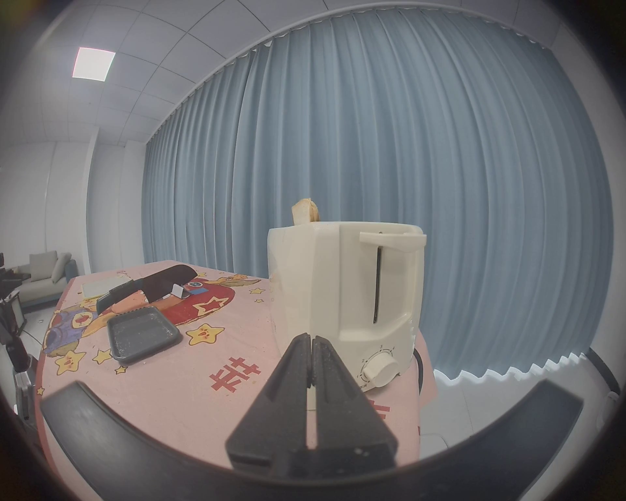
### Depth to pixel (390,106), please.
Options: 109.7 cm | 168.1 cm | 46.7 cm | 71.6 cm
71.6 cm

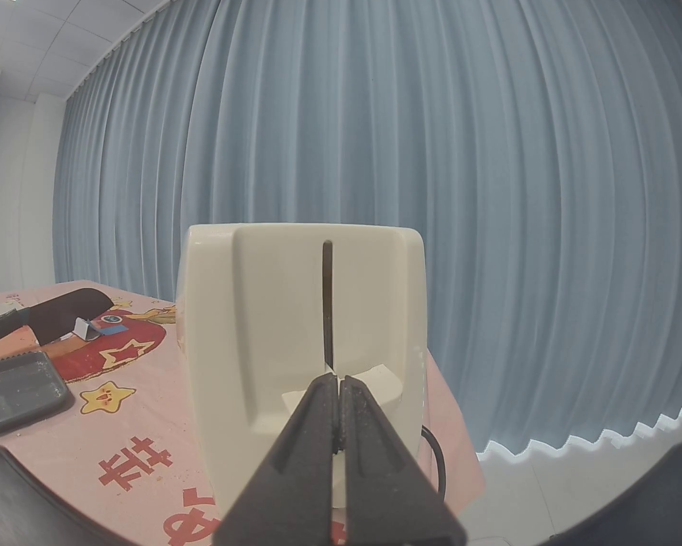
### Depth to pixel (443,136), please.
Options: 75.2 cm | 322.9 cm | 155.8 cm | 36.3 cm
75.2 cm

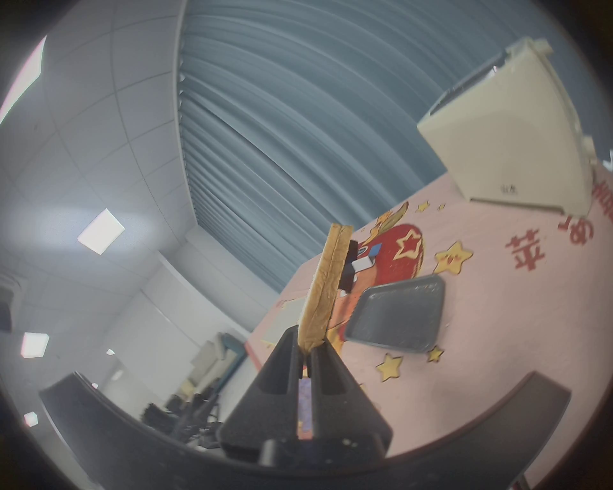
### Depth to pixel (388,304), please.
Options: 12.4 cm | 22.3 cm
22.3 cm

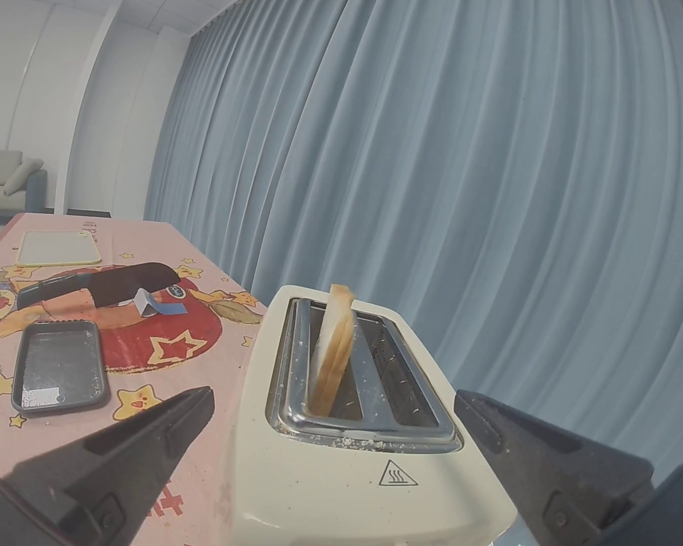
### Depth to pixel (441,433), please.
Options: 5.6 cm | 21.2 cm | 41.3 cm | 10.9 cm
10.9 cm

